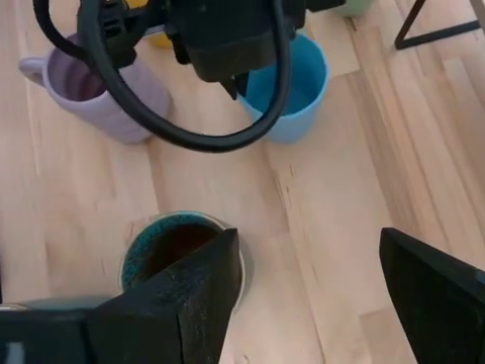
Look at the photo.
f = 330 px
> Where would you grab the black bracket at (454, 30), its left or right side, to pull it out toward the nearest side edge of the image?
A. right
B. left
A.
> If the black bracket at (454, 30) and the lilac mug at (59, 72) swapped places, which one would move leftward in the picture, the black bracket at (454, 30) or the lilac mug at (59, 72)?
A. the black bracket
B. the lilac mug
A.
> Starting from the centre of the picture, which direction leads toward the lilac mug at (59, 72), right or left?
A. right
B. left
B.
